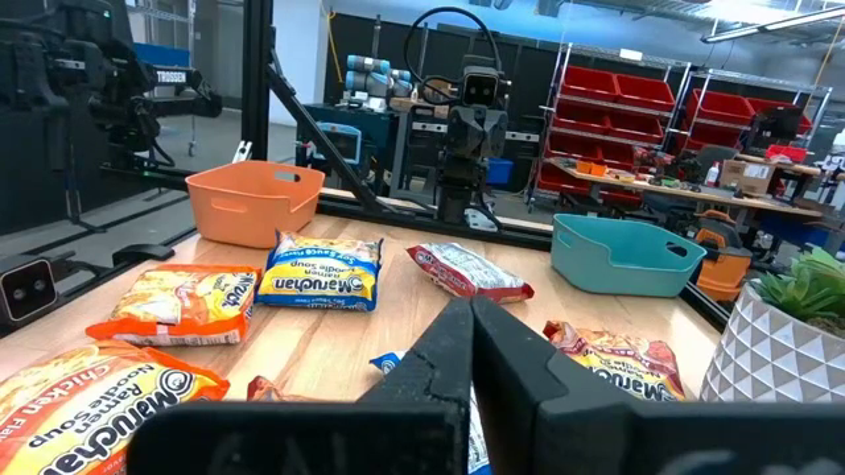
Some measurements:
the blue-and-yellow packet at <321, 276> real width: 5 inches.
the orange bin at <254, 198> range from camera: 21 inches.
